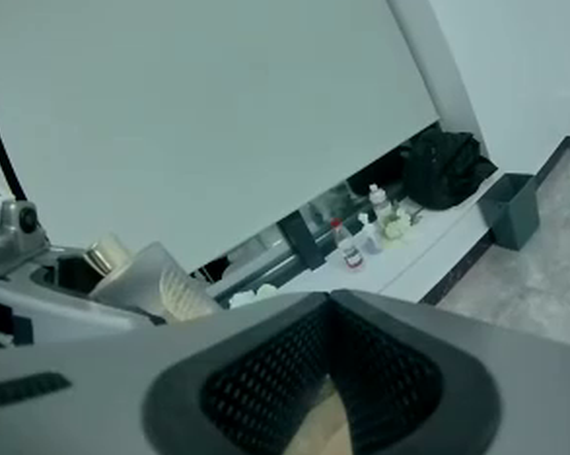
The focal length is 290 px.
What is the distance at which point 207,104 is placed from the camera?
98.7 cm

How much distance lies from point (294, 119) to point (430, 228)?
2.389 feet

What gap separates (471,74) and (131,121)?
1445mm

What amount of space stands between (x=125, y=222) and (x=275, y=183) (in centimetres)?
55.7

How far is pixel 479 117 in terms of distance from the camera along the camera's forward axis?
1109 mm

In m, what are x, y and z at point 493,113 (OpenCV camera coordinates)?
(1.013, -0.514, 1.137)

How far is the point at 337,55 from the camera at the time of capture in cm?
107.2

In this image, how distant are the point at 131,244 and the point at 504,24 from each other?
6.822 ft

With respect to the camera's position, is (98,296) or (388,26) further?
(388,26)

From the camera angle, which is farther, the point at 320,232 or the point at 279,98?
the point at 320,232

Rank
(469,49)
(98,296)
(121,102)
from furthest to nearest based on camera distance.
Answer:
(469,49) > (121,102) > (98,296)

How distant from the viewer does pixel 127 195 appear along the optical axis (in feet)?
3.24

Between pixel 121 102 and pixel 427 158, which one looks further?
pixel 427 158

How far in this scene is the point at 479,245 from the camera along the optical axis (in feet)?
4.21

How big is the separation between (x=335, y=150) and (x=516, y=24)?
4.540 feet

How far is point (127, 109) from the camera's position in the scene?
0.92 metres

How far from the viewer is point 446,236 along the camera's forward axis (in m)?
1.19

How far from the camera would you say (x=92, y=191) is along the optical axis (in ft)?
3.12

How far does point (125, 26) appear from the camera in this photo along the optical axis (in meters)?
0.84

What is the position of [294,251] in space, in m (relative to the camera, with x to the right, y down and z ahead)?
(0.043, 0.112, 1.370)

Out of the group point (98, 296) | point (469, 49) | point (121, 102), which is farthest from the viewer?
point (469, 49)

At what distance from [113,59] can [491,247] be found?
1.85m

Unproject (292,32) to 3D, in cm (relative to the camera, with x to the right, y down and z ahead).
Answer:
(1.1, -76.9, 100.1)
